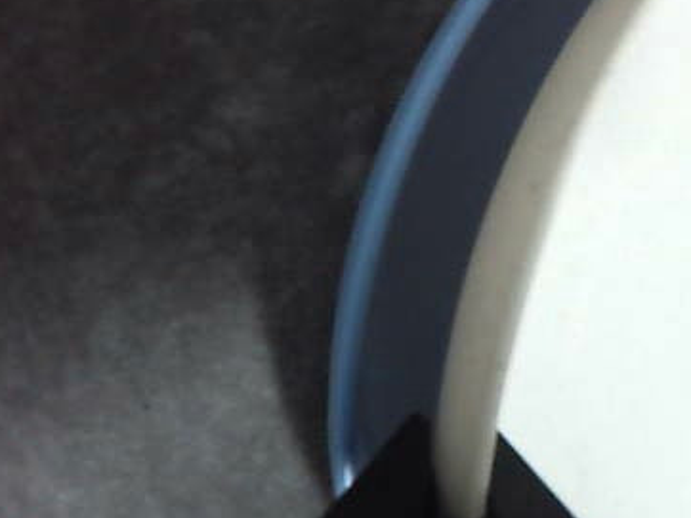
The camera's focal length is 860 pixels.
the surface at (686, 480) z distance from camera: 16.1 cm
distance from camera to the surface at (134, 366): 14.1 cm
farther from camera (the surface at (163, 306) vs the surface at (602, 148)): the surface at (163, 306)
the surface at (333, 274) observed depth: 15.2 cm
